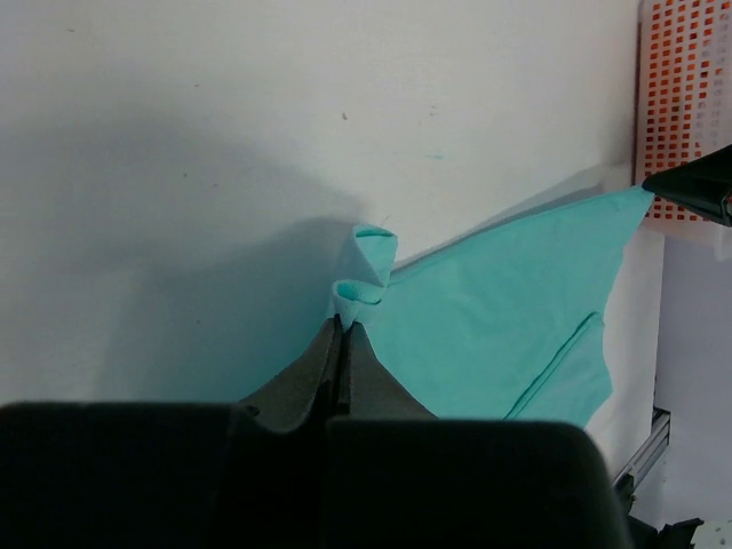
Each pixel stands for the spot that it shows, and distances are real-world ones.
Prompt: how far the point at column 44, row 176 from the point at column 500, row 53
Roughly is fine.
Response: Somewhere around 34 cm.

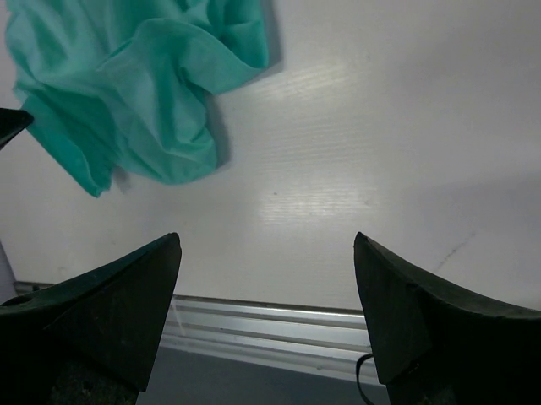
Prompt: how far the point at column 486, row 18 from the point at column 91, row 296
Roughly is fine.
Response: Somewhere around 29 cm.

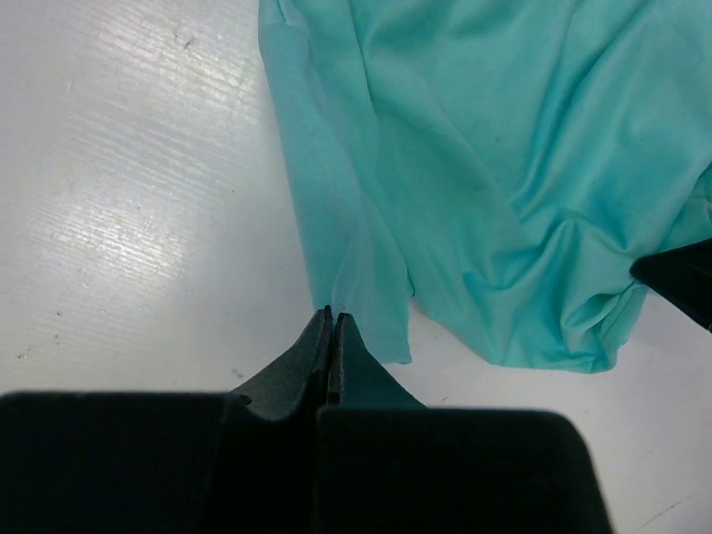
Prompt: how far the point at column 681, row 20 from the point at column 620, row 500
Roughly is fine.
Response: Somewhere around 43 cm.

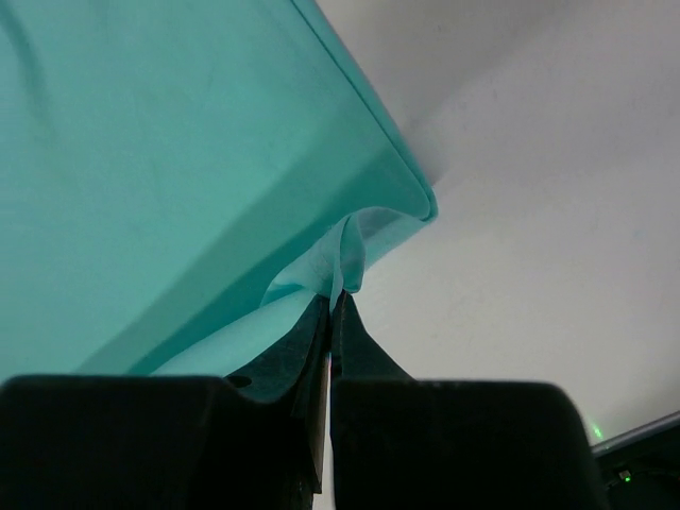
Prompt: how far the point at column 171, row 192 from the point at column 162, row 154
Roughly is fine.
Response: Somewhere around 2 cm.

